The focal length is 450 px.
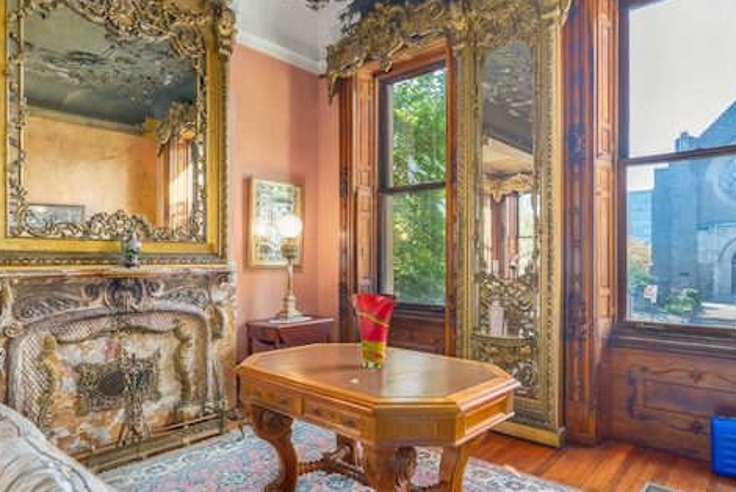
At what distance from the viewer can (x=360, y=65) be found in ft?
14.3

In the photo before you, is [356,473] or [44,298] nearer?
[356,473]

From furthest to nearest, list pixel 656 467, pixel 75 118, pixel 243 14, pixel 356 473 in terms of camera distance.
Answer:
pixel 243 14 > pixel 75 118 > pixel 656 467 > pixel 356 473

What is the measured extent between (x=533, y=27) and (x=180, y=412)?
12.5 ft

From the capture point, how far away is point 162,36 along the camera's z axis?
3472 millimetres

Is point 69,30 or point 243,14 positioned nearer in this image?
point 69,30

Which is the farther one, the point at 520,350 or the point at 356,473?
the point at 520,350

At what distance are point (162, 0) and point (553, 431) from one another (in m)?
4.17

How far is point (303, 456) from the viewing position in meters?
2.87

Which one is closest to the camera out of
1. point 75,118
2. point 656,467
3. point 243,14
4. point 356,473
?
point 356,473

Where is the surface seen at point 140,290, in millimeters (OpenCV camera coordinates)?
(-1551, 313, 3158)

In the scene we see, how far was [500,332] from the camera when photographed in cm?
336

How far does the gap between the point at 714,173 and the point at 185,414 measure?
4.02 meters

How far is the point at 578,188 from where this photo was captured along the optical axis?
10.1ft

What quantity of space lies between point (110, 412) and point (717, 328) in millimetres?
4002

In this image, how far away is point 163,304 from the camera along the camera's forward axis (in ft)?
10.7

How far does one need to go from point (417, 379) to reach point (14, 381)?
2350 mm

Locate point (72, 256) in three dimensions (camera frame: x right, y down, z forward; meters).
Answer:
(-1.88, 0.07, 2.99)

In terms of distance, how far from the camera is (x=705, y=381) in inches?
106

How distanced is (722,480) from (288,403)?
2521 millimetres

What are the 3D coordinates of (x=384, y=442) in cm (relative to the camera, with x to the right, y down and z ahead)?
(6, 71, 159)

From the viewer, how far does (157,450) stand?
3064 millimetres

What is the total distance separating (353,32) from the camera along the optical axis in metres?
4.34
